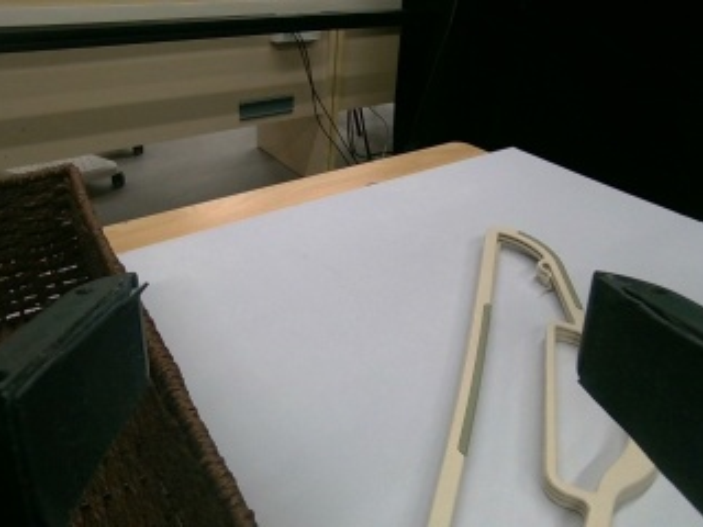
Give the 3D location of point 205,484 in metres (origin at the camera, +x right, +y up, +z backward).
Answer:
(-0.048, -0.072, -0.151)

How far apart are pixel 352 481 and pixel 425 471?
4.5 centimetres

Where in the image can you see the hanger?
(473, 363)

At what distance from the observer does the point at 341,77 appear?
1.715m

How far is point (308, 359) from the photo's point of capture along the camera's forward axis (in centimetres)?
35.4

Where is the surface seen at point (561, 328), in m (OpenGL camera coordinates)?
(0.168, -0.052, -0.398)

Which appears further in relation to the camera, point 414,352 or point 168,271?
point 168,271

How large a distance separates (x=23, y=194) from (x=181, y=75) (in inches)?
48.35

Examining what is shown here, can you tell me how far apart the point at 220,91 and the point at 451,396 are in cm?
140.5

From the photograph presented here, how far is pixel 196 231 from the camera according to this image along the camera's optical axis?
517 millimetres

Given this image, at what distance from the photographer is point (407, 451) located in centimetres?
29.7

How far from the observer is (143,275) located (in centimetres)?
41.9

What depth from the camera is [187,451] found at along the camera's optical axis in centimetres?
16.2

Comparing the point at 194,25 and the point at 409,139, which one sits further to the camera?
the point at 409,139

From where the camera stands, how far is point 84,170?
1.700m

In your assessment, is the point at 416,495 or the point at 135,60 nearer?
the point at 416,495

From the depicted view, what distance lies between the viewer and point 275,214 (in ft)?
1.732

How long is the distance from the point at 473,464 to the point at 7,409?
28.6 centimetres
